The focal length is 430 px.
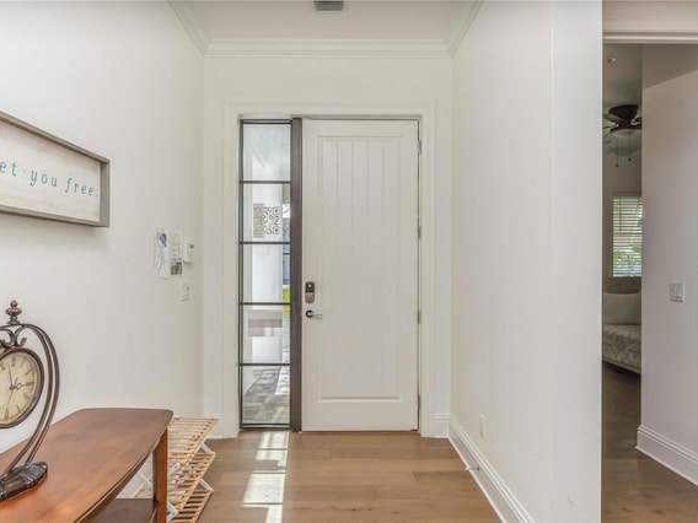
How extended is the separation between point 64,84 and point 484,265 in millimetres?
2089

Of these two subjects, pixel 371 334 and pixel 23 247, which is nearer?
pixel 23 247

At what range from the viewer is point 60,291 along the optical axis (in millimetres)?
1496

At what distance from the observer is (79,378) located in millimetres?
1611

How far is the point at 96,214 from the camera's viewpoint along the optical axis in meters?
1.63

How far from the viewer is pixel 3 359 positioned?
113 centimetres

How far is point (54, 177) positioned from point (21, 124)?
0.67ft

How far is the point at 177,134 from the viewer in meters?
2.53

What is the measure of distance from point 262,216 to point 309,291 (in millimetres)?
653

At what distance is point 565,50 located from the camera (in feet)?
5.44

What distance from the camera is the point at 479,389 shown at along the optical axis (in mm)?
2461

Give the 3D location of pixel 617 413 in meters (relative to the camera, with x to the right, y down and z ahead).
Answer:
(2.16, 1.22, 3.47)

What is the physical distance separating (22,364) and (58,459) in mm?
290

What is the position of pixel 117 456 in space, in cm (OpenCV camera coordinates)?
(-67, 56, 122)

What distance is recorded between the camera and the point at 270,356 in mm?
3123

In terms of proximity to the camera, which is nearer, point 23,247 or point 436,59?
point 23,247

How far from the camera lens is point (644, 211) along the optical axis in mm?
2751

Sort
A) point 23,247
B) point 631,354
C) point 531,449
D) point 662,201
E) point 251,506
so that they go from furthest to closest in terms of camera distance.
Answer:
point 631,354
point 662,201
point 251,506
point 531,449
point 23,247

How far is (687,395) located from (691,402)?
4 cm

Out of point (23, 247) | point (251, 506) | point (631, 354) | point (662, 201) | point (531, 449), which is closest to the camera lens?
point (23, 247)

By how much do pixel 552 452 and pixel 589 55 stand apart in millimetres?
1539

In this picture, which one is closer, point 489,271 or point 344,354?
point 489,271

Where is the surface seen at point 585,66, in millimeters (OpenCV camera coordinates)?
(913, -753, 1662)
